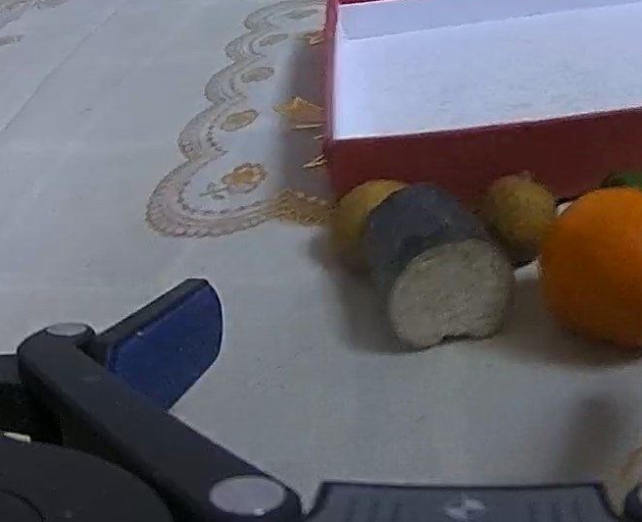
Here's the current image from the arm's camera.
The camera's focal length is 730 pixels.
1. So how far away from us is the spot at [365, 18] in this picture? Spell it out.
three hundred ninety millimetres
2. What depth does the camera see the spot at [312, 369] at? Spell it out.
two hundred four millimetres
3. farther from camera: the spot at [349, 291] than the spot at [614, 347]?
yes
4. In the actual world, the spot at [365, 18] is how far from the spot at [349, 291]? Spell it out.
two hundred seventeen millimetres
5. what is distance between the spot at [614, 347] and the spot at [312, 369]
Spell it out.
eighty-three millimetres
6. Checking: how far is the spot at [336, 337] from my camera right now? Spell it out.
two hundred twelve millimetres
7. Is the spot at [451, 273] out past 80 millimetres from the camera?
yes
